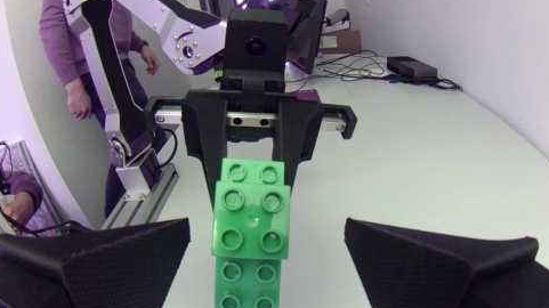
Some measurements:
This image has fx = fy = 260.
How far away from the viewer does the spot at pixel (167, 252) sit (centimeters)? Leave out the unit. 9
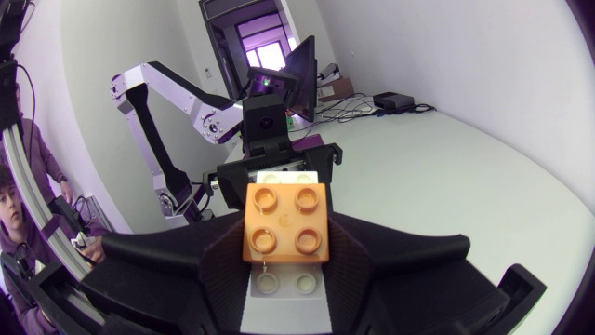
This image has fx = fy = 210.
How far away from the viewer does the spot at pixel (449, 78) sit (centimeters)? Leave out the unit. 60
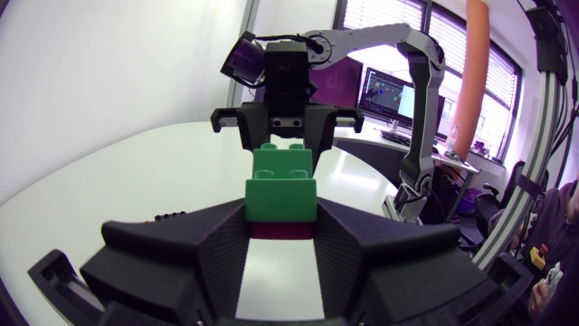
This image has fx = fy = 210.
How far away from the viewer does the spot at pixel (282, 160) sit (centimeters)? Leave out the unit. 11
